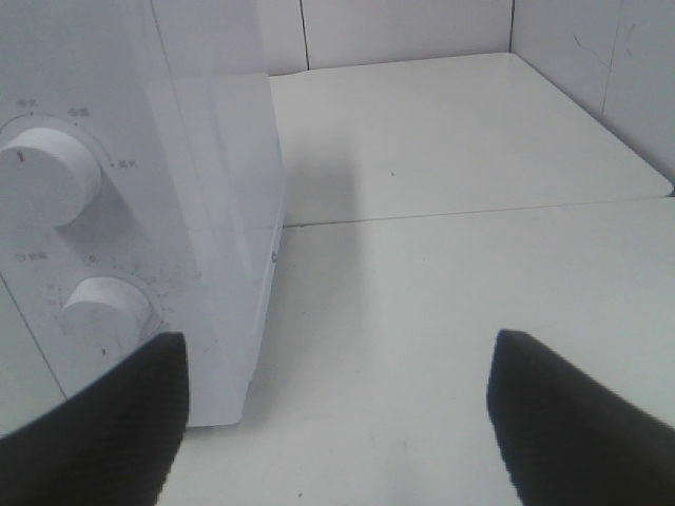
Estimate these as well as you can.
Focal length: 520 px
[INFO] the round button seen at column 50, row 173 fingertip range: 14.6 centimeters
